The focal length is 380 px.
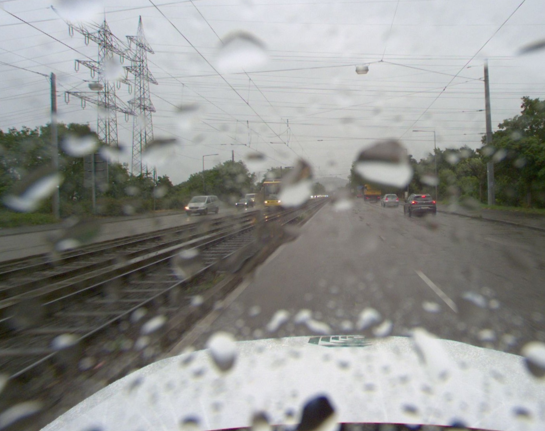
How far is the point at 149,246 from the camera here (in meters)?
14.3

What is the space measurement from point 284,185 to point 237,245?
28.3m

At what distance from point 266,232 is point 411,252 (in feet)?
29.1

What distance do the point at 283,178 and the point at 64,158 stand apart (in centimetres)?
2204

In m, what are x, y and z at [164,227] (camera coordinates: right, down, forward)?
(-5.82, 0.57, 22.85)

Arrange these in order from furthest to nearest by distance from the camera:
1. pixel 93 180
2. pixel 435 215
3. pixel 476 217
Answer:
pixel 93 180
pixel 435 215
pixel 476 217

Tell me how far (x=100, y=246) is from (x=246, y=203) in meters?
45.8

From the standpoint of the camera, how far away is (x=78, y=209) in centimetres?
3578

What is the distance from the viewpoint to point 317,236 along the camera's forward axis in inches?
541

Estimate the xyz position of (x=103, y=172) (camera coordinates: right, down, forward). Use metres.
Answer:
(-14.96, -4.00, 37.55)

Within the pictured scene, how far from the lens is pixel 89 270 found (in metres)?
9.84

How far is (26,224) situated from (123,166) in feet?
81.6

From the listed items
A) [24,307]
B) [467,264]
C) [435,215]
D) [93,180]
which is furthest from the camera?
[93,180]

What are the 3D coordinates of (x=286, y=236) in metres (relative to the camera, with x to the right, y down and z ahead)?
(0.57, 0.72, 13.30)

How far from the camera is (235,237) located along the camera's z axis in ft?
52.7

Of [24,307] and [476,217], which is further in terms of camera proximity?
[476,217]

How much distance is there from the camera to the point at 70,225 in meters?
29.0

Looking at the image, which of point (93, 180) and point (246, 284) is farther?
point (93, 180)

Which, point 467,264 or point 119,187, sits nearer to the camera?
point 467,264

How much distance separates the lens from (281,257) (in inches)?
371

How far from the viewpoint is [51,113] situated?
32394 millimetres

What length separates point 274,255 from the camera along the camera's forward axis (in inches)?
377

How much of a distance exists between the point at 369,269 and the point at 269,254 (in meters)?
3.30
